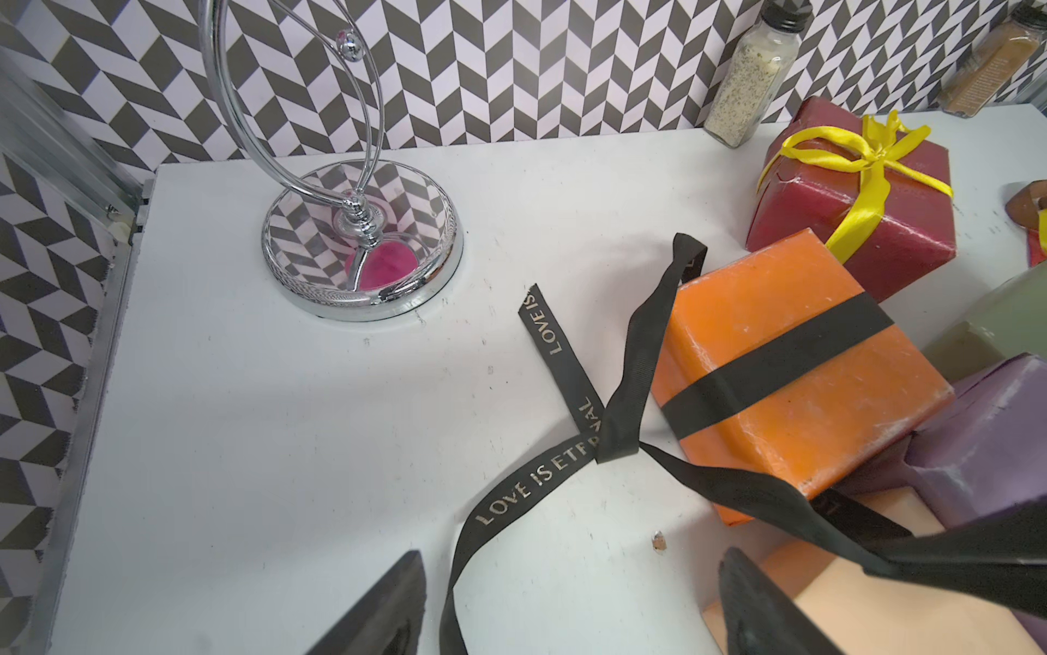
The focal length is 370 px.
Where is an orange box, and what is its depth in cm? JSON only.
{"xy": [794, 380], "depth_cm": 21.2}
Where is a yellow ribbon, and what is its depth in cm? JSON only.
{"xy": [874, 146], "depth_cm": 31.0}
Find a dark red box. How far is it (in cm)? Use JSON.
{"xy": [808, 196], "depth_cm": 29.3}
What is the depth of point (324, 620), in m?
0.204
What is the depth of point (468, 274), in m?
0.315
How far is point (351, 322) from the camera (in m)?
0.285
